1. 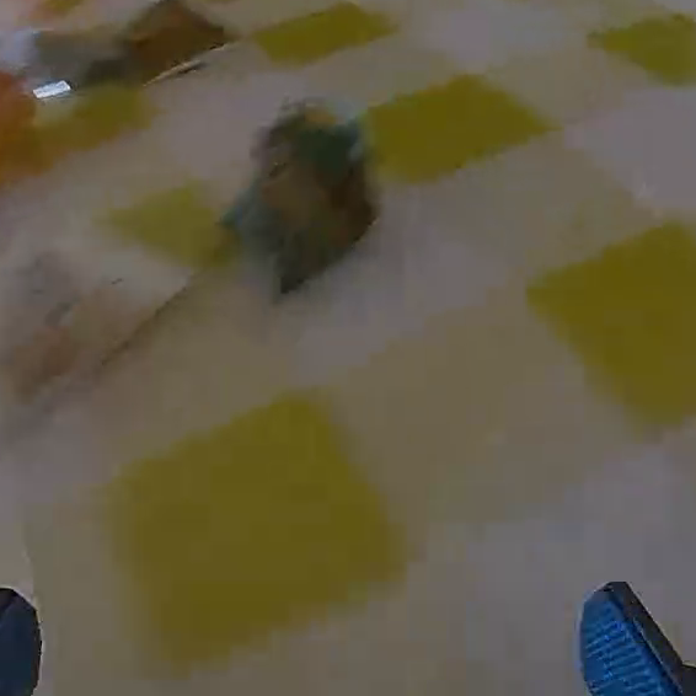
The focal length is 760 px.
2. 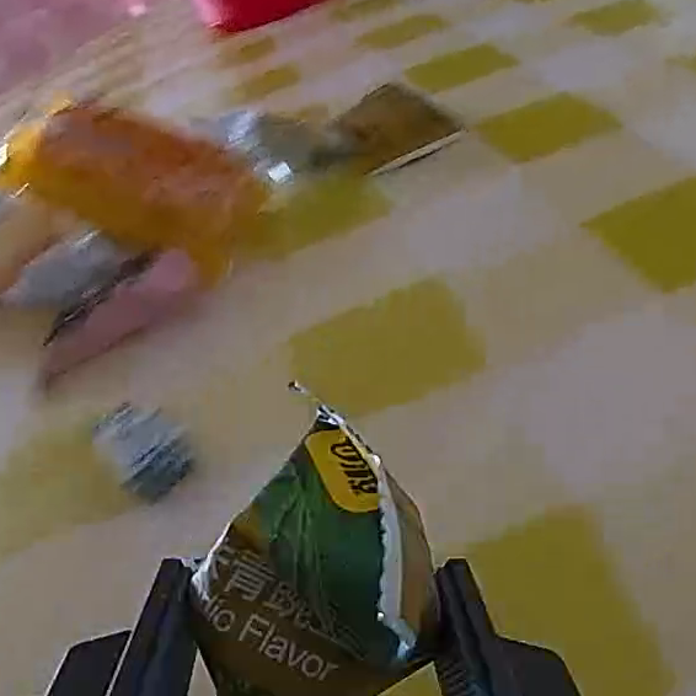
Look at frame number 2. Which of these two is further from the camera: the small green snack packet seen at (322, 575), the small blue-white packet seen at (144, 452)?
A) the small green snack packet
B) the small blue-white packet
B
